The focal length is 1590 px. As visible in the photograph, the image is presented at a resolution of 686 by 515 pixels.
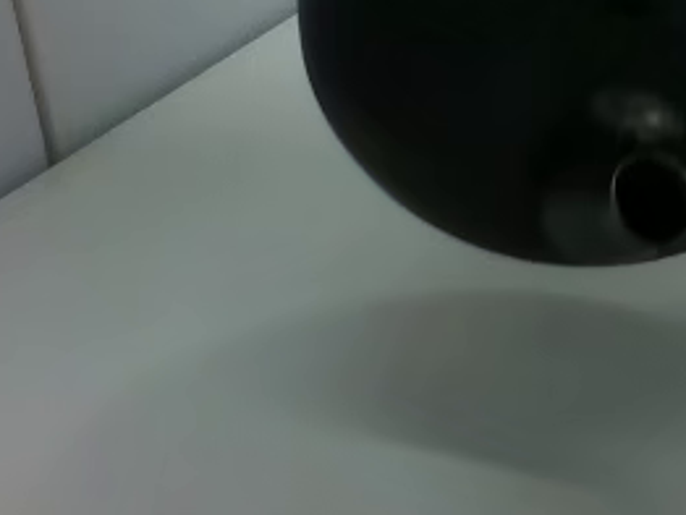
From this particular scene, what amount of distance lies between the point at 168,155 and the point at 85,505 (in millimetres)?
214

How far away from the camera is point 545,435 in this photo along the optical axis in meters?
0.371

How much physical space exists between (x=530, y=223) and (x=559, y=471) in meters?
0.082

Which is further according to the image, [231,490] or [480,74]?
[231,490]

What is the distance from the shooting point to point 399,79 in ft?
0.994

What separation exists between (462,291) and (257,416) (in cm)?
7.6

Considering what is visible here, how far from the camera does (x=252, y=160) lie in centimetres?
54.9

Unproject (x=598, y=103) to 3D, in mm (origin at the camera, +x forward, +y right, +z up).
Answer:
(283, 45, 28)

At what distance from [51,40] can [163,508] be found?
24.9cm

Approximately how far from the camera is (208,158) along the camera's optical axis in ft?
1.827

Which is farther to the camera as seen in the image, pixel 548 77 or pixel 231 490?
pixel 231 490

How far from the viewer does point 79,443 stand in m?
0.398

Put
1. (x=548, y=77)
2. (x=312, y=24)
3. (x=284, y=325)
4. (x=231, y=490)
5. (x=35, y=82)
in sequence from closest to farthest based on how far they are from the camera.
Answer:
(x=548, y=77) → (x=312, y=24) → (x=231, y=490) → (x=284, y=325) → (x=35, y=82)

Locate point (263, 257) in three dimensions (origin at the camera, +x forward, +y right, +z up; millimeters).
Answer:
(479, -24, 0)

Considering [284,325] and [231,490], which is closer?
[231,490]

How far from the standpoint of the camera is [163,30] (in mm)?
619

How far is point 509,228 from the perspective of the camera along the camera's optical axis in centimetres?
30.3

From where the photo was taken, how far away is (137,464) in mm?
386

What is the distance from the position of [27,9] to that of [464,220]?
0.950 feet

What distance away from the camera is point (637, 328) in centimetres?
40.9

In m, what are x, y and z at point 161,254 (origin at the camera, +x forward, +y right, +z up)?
(0.489, -0.056, 0.001)

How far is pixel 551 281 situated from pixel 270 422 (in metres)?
0.094

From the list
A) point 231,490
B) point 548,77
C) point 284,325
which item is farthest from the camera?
point 284,325
